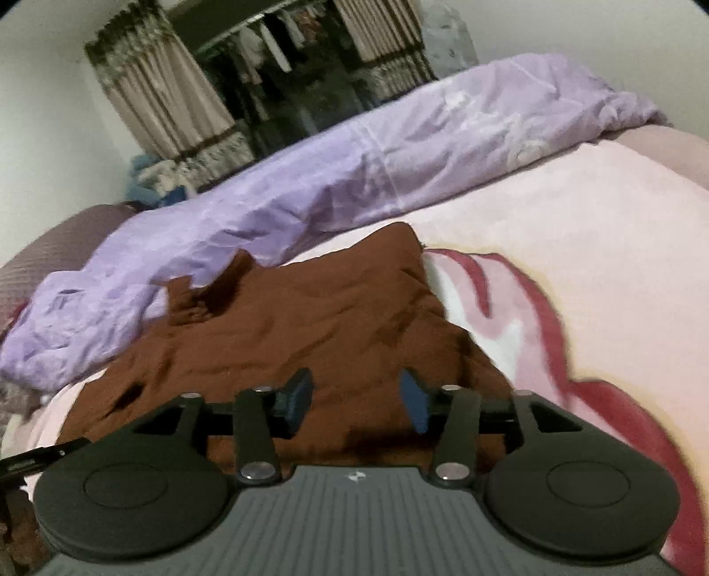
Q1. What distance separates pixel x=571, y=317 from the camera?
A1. 187 millimeters

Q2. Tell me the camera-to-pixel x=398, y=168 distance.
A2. 429 millimeters

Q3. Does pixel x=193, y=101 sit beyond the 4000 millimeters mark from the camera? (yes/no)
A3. No

